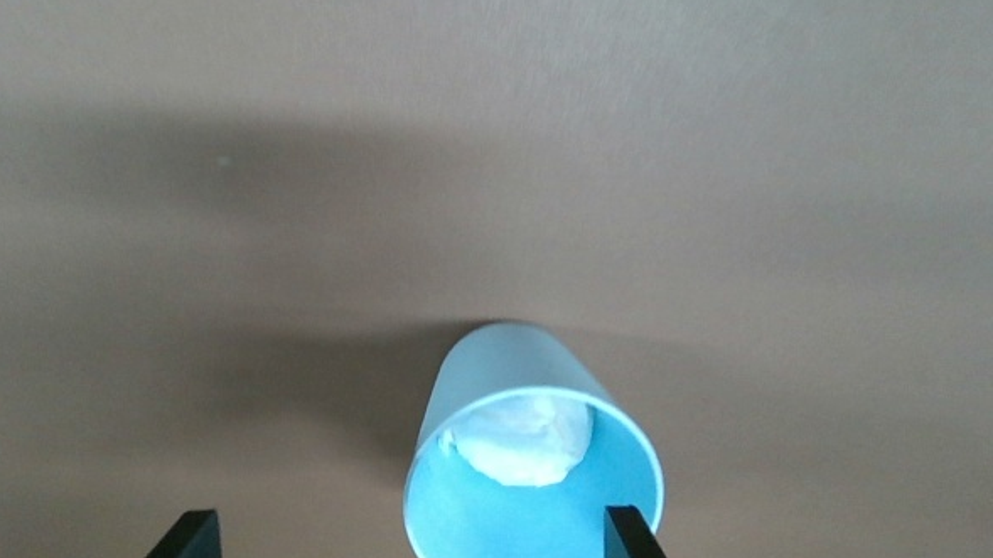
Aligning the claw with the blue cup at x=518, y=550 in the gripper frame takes 3.2 cm to the right and 3.8 cm down.
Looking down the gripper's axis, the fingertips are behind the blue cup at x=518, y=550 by 5.2 cm.
